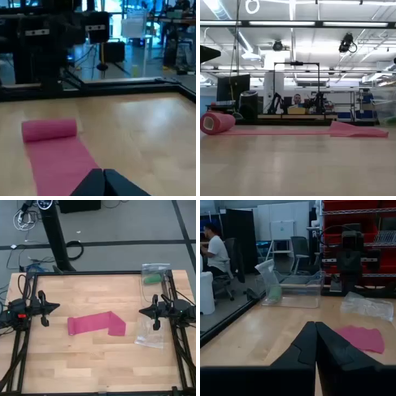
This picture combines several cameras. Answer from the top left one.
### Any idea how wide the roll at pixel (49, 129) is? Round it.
4 centimeters

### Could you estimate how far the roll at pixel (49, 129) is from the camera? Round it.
49 centimeters

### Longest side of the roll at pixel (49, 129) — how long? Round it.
10 centimeters

